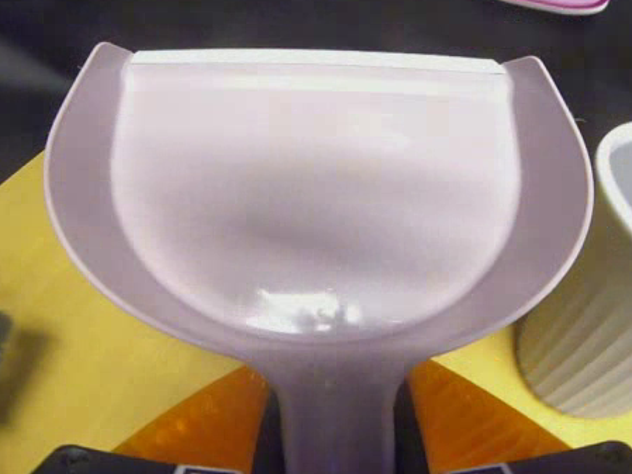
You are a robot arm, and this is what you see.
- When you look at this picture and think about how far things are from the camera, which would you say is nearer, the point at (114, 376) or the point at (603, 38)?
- The point at (603, 38).
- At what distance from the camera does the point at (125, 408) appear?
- 15 in.
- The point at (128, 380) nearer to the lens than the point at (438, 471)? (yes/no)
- No.
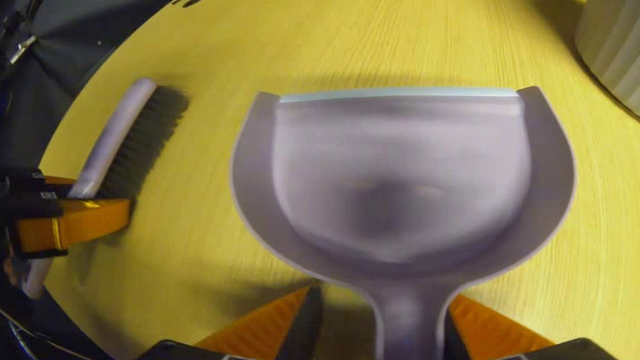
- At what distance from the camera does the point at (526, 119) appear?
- 6 in.
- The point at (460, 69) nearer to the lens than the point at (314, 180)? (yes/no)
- No.
